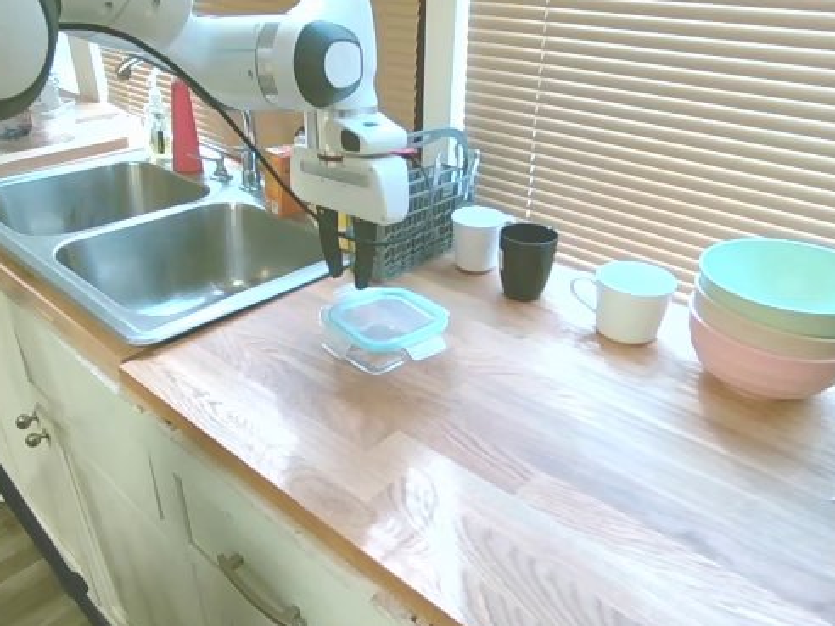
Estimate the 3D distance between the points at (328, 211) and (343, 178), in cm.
6.9
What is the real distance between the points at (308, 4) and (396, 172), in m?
0.193
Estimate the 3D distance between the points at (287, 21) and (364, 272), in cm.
31.1
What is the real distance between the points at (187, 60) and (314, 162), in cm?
21.8
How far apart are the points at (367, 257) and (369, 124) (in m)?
0.167
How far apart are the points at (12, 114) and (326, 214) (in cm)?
52.4
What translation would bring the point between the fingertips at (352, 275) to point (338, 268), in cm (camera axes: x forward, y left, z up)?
1.0, 1.9, 1.0
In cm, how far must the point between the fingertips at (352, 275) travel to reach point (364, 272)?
3.3
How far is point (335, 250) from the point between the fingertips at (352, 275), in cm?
4.0
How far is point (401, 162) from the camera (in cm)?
75.0
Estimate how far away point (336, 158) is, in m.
0.780
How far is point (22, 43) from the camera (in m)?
0.328
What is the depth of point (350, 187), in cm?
78.8
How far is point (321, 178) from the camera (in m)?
0.831
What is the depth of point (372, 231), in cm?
82.1
